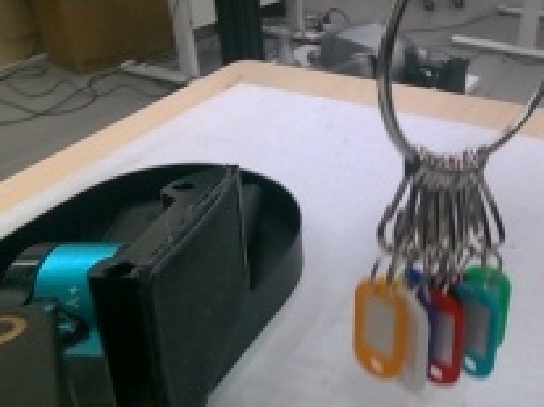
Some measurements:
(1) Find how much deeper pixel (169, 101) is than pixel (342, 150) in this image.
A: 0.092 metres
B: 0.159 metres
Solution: B: 0.159 metres
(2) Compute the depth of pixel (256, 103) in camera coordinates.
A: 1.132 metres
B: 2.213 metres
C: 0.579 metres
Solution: C: 0.579 metres
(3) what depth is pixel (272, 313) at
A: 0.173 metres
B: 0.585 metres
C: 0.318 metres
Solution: C: 0.318 metres
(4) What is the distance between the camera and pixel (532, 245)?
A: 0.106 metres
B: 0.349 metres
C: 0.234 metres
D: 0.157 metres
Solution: B: 0.349 metres
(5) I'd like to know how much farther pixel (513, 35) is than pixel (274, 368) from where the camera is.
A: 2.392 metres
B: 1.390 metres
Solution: A: 2.392 metres
